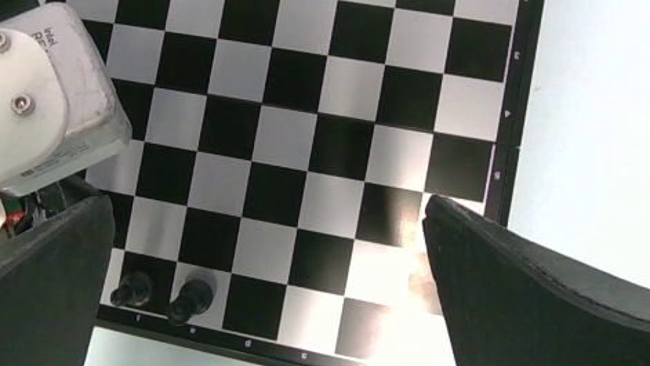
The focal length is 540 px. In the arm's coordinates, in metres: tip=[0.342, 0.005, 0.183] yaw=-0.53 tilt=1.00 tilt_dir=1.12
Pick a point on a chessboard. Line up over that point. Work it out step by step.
Chessboard: at (312, 29)
Where the gripper would land: (302, 205)
Gap right in the picture ≈ 0.007 m
Gap up in the picture ≈ 0.098 m
Picture right, in the arm's axes = (cos(yaw), sin(yaw)) = (cos(-0.53), sin(-0.53)) = (0.863, -0.506)
Picture up, in the arm's axes = (-sin(yaw), cos(yaw)) = (0.506, 0.863)
Move = gap right * picture right + gap up * picture up = 0.007 * (0.863, -0.506) + 0.098 * (0.506, 0.863) = (0.056, 0.081) m
Target = tip + move = (0.342, 0.005) + (0.056, 0.081) = (0.398, 0.086) m
Distance to move = sqrt(0.056^2 + 0.081^2) = 0.098 m
Lined up already (within 0.02 m)? 0.098 >= 0.02, so no
